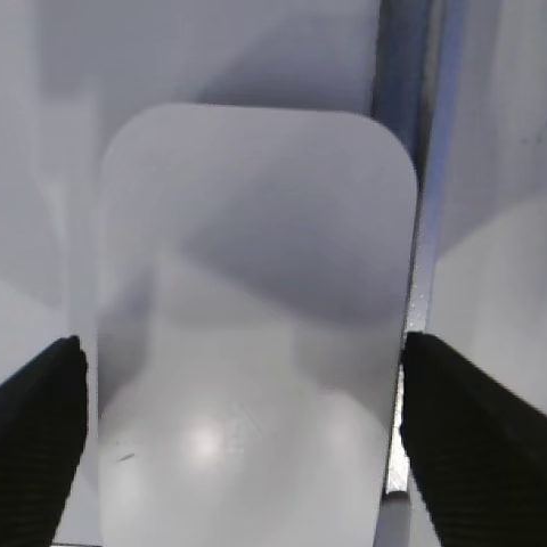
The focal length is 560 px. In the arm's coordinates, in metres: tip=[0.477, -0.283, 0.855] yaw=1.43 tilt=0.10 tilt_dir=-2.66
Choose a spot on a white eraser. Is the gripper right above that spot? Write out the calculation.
White eraser: at (255, 341)
Spot straight below the gripper: (241, 370)
Gap right in the picture ~ 0.004 m
Gap up in the picture ~ 0.011 m
Picture right, in the arm's axes = (cos(yaw), sin(yaw)) = (cos(1.43), sin(1.43)) = (0.140, 0.990)
Picture up, in the arm's axes = (-sin(yaw), cos(yaw)) = (-0.990, 0.140)
Move = gap right * picture right + gap up * picture up = 0.004 * (0.140, 0.990) + 0.011 * (-0.990, 0.140) = (-0.010, 0.005) m
Goal = tip + move = (0.477, -0.283) + (-0.010, 0.005) = (0.467, -0.278) m
Distance to move = sqrt((-0.010)**2 + 0.005**2) = 0.011 m
Lined up (within 0.02 m)? 0.011 < 0.02, so yes
